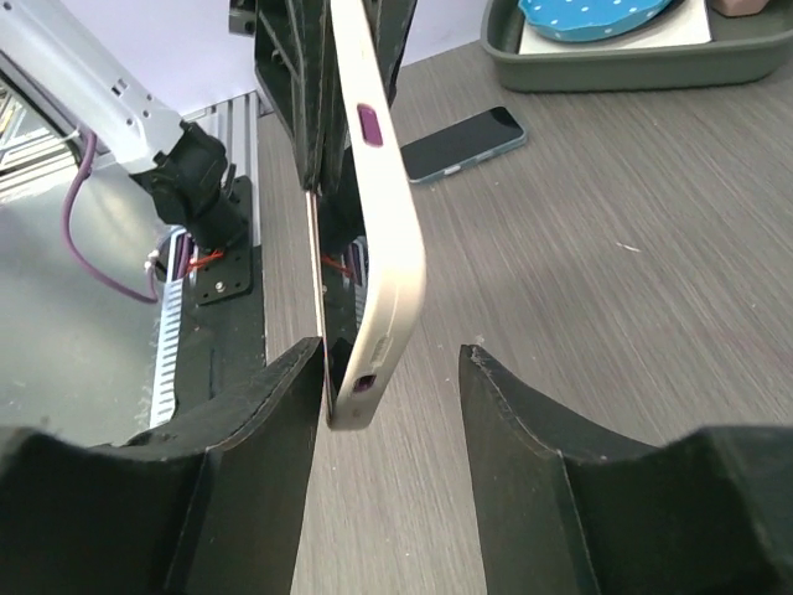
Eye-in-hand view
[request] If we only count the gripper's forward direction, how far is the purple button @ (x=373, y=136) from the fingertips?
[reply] Approx. 22 mm.
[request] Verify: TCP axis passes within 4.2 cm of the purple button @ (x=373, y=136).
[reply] No.
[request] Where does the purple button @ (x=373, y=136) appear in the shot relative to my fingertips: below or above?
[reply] Above.
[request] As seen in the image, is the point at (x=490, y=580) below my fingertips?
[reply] Yes.
